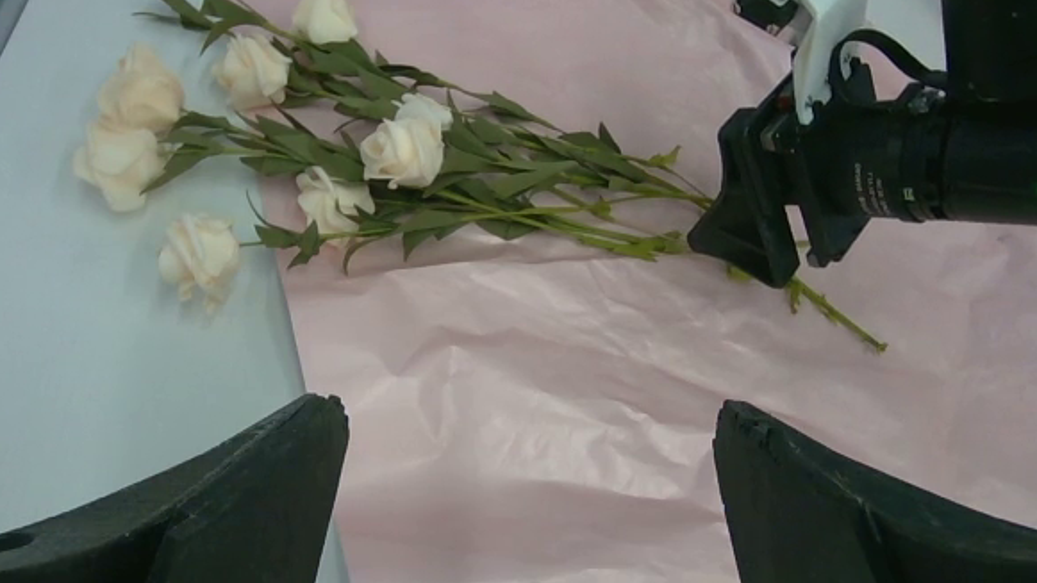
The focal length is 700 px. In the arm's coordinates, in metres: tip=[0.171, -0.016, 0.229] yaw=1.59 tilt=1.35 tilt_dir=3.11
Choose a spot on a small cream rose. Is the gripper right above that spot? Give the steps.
Small cream rose: pixel (323, 15)
Going straight down, the gripper lands at: (425, 560)
Error right in the picture: about -0.086 m
Error up in the picture: about 0.306 m
Picture right, in the arm's axes = (cos(yaw), sin(yaw)) = (cos(1.59), sin(1.59)) = (-0.019, 1.000)
Picture up, in the arm's axes = (-sin(yaw), cos(yaw)) = (-1.000, -0.019)
Move = error right * picture right + error up * picture up = -0.086 * (-0.019, 1.000) + 0.306 * (-1.000, -0.019) = (-0.304, -0.092) m
Target = tip + move = (0.171, -0.016) + (-0.304, -0.092) = (-0.133, -0.108) m
Length of the move = sqrt((-0.304)^2 + (-0.092)^2) = 0.318 m
Lined up (within 0.02 m)? 0.318 >= 0.02, so no
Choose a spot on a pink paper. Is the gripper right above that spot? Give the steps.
Pink paper: pixel (534, 384)
Going straight down, the gripper lands at: (425, 560)
Error right in the picture: about 0.053 m
Error up in the picture: about 0.094 m
Picture right, in the arm's axes = (cos(yaw), sin(yaw)) = (cos(1.59), sin(1.59)) = (-0.019, 1.000)
Picture up, in the arm's axes = (-sin(yaw), cos(yaw)) = (-1.000, -0.019)
Move = error right * picture right + error up * picture up = 0.053 * (-0.019, 1.000) + 0.094 * (-1.000, -0.019) = (-0.095, 0.051) m
Target = tip + move = (0.171, -0.016) + (-0.095, 0.051) = (0.076, 0.035) m
Length of the move = sqrt((-0.095)^2 + 0.051^2) = 0.108 m
Lined up (within 0.02 m)? 0.108 >= 0.02, so no
